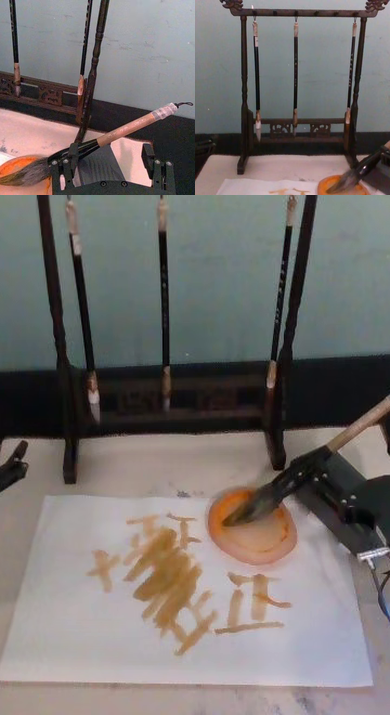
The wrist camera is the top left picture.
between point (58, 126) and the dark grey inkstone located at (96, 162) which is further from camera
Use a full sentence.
Ranking point (58, 126) and the dark grey inkstone located at (96, 162) by depth, the farther comes out as point (58, 126).
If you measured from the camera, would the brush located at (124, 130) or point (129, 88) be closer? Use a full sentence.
Between the brush located at (124, 130) and point (129, 88), the one closer to the camera is the brush located at (124, 130).
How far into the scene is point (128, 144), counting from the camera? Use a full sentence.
From the viewpoint of this photo, point (128, 144) is 331 mm away.
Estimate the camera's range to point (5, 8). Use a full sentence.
Relative to the camera, point (5, 8) sits at a depth of 432 mm.
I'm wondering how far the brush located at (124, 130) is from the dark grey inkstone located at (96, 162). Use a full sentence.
The segment joining the dark grey inkstone located at (96, 162) and the brush located at (124, 130) has a length of 63 mm.
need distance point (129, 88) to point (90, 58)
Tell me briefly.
As the crow flies, point (129, 88) to point (90, 58) is 139 mm.
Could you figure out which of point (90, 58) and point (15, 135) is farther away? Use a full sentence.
In this photo, of point (90, 58) and point (15, 135), the more distant one is point (90, 58).
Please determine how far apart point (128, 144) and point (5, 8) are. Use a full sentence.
Taking depth into account, point (128, 144) and point (5, 8) are 469 mm apart.
